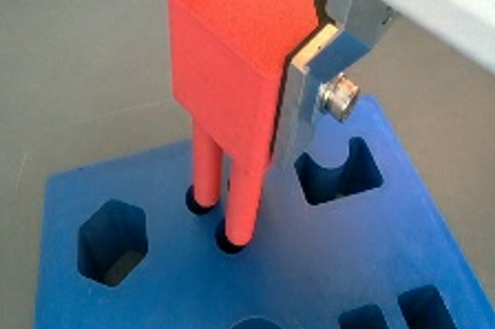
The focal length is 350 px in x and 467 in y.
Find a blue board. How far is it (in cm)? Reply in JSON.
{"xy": [352, 279], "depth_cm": 18.3}
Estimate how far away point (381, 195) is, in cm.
20.7
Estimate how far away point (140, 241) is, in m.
0.236
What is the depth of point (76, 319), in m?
0.179
